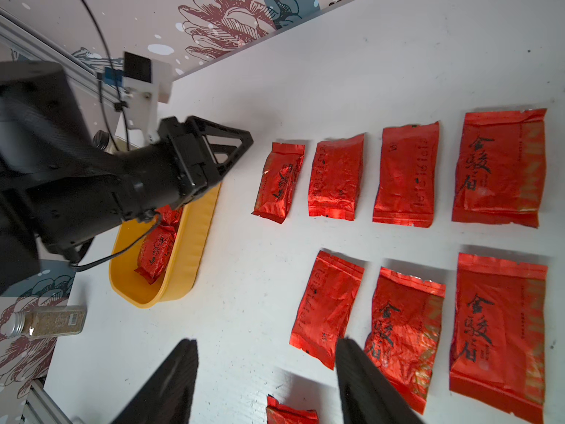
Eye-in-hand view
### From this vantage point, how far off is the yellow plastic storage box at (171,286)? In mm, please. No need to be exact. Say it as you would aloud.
Three hundred fifty-four millimetres.

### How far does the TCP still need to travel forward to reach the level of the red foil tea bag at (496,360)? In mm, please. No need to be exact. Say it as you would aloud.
Sixty millimetres.

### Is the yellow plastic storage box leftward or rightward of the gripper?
Left.

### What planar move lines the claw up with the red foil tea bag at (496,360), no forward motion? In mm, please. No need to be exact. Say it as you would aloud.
Right: one hundred seventy-seven millimetres, down: ninety-three millimetres.

